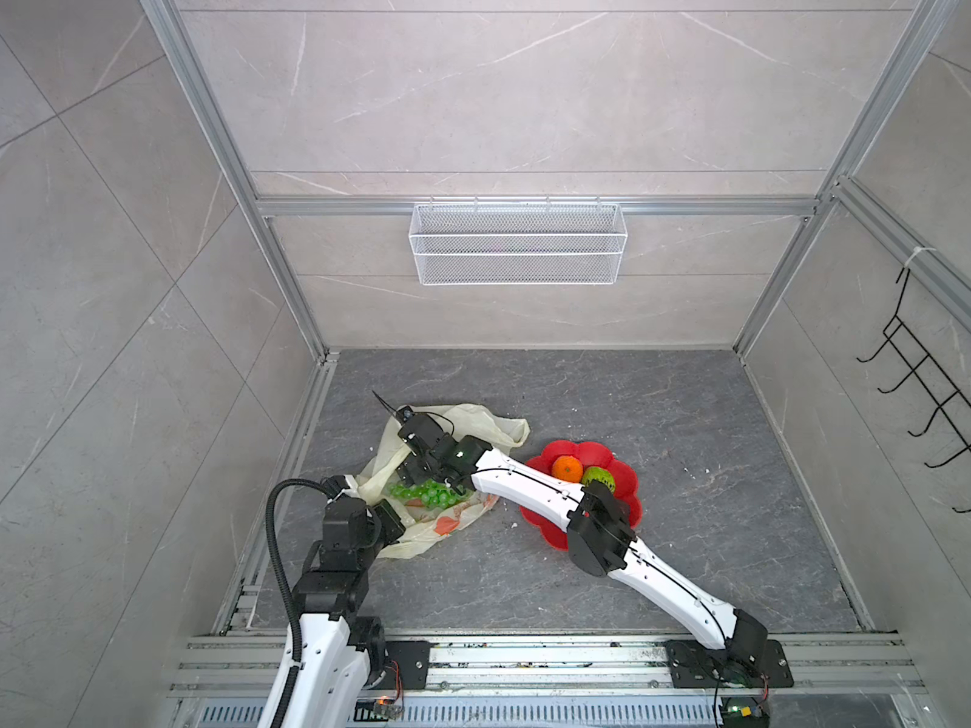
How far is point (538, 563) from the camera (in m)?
0.86
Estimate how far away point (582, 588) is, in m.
0.84
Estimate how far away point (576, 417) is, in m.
1.09
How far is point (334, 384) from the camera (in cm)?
115.7
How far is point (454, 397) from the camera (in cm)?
112.7
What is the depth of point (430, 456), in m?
0.76
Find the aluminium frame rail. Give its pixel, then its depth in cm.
(327, 359), 124.3 cm
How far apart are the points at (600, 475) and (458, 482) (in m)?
0.33
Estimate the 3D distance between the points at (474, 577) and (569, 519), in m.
0.32
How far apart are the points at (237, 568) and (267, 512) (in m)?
0.45
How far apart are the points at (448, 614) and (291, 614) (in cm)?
34.4
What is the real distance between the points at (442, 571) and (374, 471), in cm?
23.6
